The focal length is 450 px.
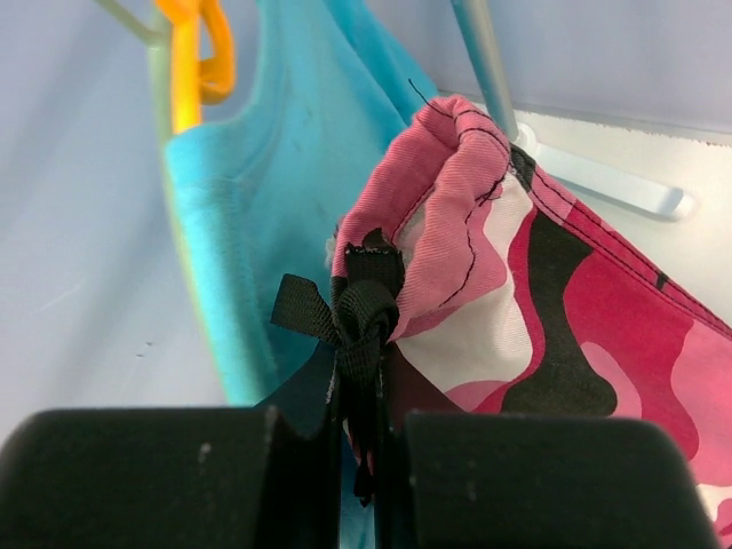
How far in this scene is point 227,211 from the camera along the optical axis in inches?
6.55

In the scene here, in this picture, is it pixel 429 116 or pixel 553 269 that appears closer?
pixel 429 116

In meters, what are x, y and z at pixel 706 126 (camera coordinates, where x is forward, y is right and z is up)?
(0.449, 0.343, 0.152)

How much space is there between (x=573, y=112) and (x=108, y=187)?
1.613 feet

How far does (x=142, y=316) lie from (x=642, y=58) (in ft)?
1.74

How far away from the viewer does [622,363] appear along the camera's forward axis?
0.685 ft

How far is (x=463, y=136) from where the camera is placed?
0.14 meters

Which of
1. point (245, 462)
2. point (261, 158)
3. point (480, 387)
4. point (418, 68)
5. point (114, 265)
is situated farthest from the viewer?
point (418, 68)

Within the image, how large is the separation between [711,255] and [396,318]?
0.44 meters

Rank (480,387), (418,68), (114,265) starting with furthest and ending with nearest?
(418,68) → (114,265) → (480,387)

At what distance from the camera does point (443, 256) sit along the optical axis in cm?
13.7

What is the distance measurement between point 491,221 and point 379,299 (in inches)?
2.75

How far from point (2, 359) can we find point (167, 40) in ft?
1.05

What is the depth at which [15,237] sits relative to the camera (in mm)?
324

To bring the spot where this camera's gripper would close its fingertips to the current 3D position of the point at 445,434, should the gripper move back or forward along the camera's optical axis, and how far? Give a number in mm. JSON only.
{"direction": "back", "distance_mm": 115}

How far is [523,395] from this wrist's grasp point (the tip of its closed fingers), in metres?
0.08

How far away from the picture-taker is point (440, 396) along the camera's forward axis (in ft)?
0.28

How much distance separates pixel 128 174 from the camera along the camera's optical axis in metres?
0.38

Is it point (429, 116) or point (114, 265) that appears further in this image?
point (114, 265)

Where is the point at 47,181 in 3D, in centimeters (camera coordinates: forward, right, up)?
(32.7, -23.6, 7.1)

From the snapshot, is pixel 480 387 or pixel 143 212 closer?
pixel 480 387

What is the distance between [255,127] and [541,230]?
0.13 m

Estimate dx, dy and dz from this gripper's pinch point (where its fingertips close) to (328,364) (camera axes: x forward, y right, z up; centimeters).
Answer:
(-4.5, -0.6, -0.2)

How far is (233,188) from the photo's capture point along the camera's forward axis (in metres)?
0.17

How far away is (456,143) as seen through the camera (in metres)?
0.15

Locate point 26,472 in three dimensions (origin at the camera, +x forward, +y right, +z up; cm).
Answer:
(3.2, -2.4, -1.4)

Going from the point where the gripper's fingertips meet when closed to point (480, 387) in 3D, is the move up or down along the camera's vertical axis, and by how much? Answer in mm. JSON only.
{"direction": "down", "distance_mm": 23}
